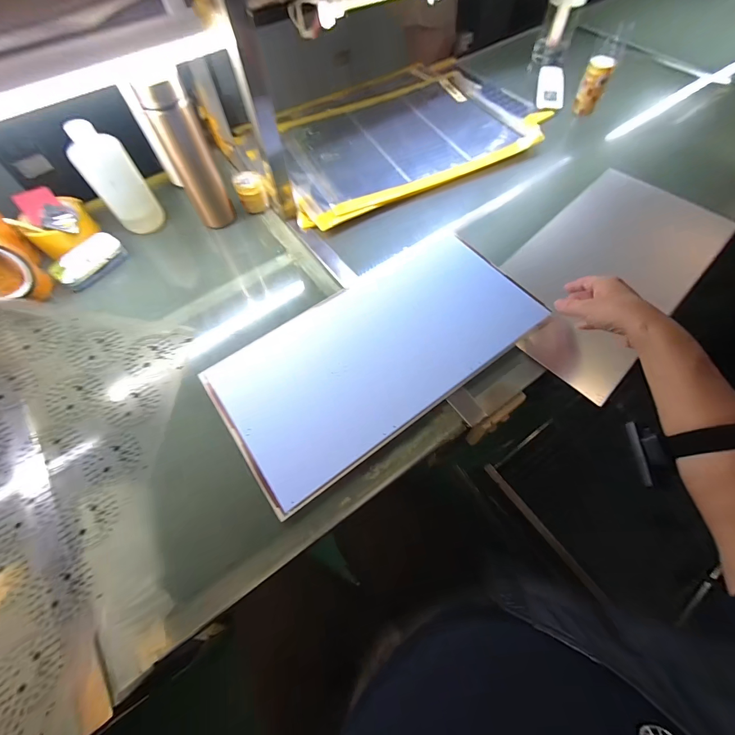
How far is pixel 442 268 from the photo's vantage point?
0.57 m

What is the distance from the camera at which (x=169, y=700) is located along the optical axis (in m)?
0.45

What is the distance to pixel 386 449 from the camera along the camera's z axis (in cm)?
44.1

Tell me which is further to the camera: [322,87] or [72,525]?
[322,87]

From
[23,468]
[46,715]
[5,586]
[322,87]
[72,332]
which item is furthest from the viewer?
[322,87]

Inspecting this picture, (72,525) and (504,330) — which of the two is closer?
(72,525)

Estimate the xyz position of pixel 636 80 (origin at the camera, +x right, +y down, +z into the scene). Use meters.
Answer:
(0.845, -0.902, 1.067)

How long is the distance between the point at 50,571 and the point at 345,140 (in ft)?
2.81

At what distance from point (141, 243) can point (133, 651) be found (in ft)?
2.02

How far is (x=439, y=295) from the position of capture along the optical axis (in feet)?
1.83

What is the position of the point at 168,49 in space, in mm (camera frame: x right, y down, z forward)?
(-255, -408, 435)

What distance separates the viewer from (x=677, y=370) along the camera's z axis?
33.9 cm

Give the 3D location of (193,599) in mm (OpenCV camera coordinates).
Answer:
(-197, 263, 385)

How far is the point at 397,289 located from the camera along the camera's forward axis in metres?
0.57

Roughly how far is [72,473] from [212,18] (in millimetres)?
542

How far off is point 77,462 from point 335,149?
74.2 centimetres

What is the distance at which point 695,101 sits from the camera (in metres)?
1.03

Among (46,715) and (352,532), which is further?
(352,532)

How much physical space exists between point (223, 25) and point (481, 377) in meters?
0.55

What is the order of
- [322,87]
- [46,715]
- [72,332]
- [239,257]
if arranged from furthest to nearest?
[322,87] → [239,257] → [72,332] → [46,715]

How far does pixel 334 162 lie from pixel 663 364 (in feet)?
2.23

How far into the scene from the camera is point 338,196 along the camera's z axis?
66.3 centimetres

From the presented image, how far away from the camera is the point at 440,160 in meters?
0.72
